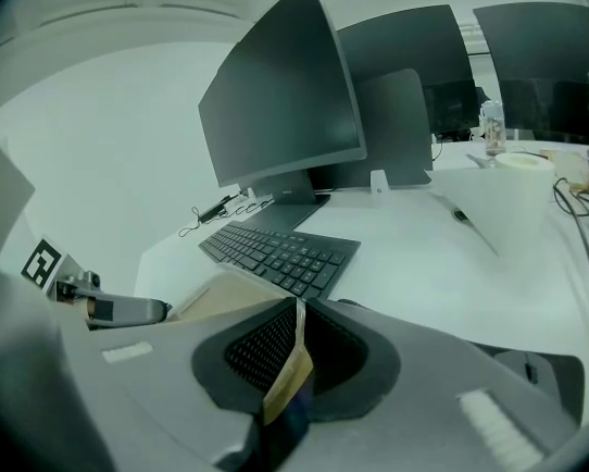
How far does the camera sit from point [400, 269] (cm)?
17.2 centimetres
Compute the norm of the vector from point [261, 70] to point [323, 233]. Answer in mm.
328 millimetres
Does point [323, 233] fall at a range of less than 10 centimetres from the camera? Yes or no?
no
